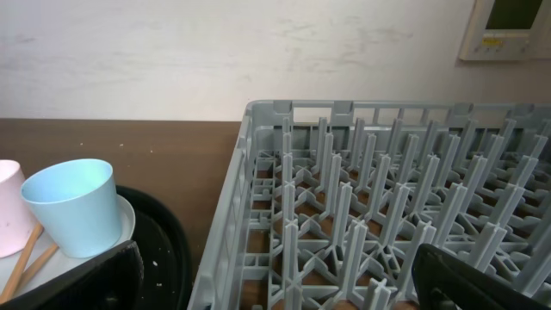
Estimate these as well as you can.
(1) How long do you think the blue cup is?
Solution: Estimated 10.1 centimeters.
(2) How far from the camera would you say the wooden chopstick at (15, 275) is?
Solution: 24.6 centimeters from the camera.
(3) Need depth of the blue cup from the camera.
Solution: It's 25.1 centimeters away.
